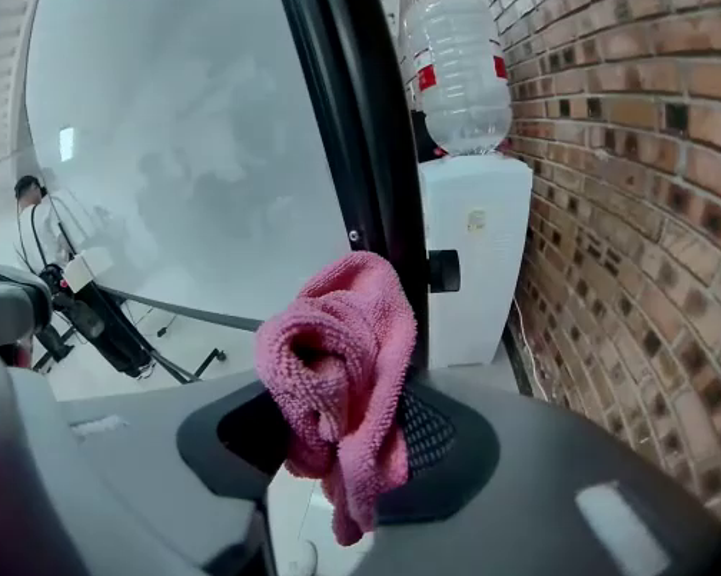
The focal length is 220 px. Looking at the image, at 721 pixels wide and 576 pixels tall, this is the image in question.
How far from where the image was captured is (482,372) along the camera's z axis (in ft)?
3.002

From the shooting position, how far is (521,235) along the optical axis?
0.570 metres

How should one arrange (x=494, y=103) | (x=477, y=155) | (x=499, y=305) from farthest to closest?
1. (x=499, y=305)
2. (x=477, y=155)
3. (x=494, y=103)

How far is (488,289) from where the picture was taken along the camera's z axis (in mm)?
704

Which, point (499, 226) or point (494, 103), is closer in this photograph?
point (494, 103)

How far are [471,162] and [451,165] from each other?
58mm

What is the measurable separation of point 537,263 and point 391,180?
0.835 m

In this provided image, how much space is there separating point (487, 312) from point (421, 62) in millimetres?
838

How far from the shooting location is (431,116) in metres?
0.482

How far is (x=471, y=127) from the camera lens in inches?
17.71

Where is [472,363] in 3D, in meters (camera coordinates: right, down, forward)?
(0.523, 0.361, 0.954)

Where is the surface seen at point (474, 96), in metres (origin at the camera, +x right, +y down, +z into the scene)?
(0.300, -0.462, 0.383)

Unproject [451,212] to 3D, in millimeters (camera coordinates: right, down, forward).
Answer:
(254, -203, 552)

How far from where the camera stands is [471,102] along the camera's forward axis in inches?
15.55

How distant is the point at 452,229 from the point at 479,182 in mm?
150

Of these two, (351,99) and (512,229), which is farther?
(512,229)

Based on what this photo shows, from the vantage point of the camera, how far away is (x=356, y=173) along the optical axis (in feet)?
0.347

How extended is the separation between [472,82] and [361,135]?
56.5 cm

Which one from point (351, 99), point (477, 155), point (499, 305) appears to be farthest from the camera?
point (499, 305)

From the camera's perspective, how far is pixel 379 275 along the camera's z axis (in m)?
0.101

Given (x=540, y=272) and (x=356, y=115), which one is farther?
(x=540, y=272)

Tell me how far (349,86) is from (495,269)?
726 mm

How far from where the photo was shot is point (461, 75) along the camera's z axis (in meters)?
0.353
